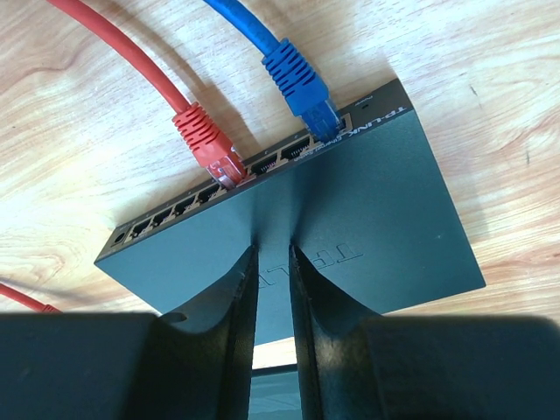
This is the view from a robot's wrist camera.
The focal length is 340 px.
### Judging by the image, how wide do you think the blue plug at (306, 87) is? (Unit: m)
I'd say 0.013 metres.

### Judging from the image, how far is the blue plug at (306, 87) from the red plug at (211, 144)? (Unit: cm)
Just about 4.0 centimetres.

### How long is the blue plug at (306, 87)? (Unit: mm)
About 34 millimetres, I think.

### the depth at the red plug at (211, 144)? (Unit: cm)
12.4 centimetres from the camera.

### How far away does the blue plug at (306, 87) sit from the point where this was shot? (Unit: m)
Roughly 0.108 metres from the viewpoint.

